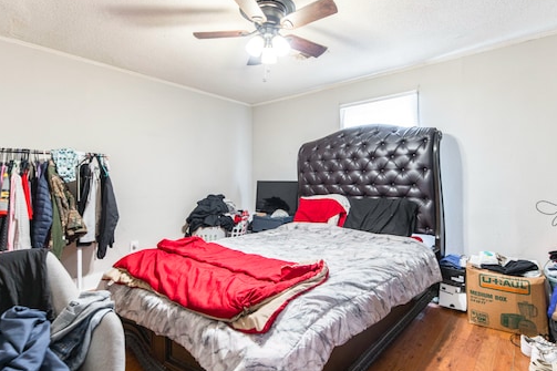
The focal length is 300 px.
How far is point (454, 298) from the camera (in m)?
2.541
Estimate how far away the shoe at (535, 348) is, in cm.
192.1
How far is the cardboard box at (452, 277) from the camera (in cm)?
253.5
